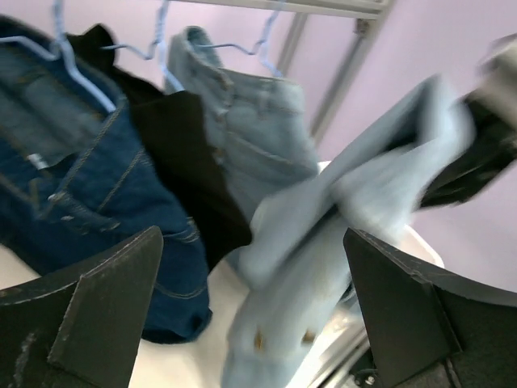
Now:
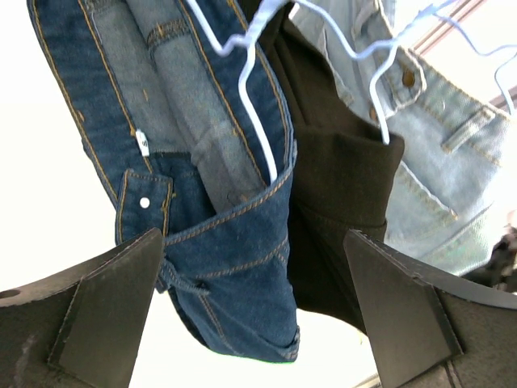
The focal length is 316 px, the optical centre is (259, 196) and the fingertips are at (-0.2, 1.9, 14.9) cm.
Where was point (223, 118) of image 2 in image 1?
[83, 111]
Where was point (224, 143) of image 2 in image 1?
[88, 125]
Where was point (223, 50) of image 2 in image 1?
[55, 56]
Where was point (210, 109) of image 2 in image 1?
[73, 110]
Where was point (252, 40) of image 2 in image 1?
[60, 37]
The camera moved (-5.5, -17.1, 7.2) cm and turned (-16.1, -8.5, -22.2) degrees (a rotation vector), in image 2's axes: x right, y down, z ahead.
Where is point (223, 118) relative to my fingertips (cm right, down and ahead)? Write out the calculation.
In image 1: (83, 111)
Lens distortion: small
Corrected for the turn = (83, 111) rotated by (16.1, 8.5, 22.2) degrees = (183, -44)
Parallax in y = -44 - 118 = -162 px
Pixels from centre = -44 - 196 = -240 px
Depth = (focal length * move down - pixels from centre * move ahead) / parallax = (316 * (-17.1) - (-240) * 7.2) / (-162) = (-5403.6 - (-1728)) / (-162) = -3675.6 / (-162) = 22.7 cm
Right of the camera = (x - centre x) * depth / focal length = (223 - 259) * 22.7 / 316 = -2.6 cm
Down from the camera = (y - centre y) * depth / focal length = (118 - 196) * 22.7 / 316 = -5.6 cm
From the fingertips = (right, down, depth) - fingertips = (-2.6, -5.6, 22.7) - (-0.2, 1.9, 14.9) = (-2.4, -7.5, 7.8) cm
Is that point where the fingertips would close? no
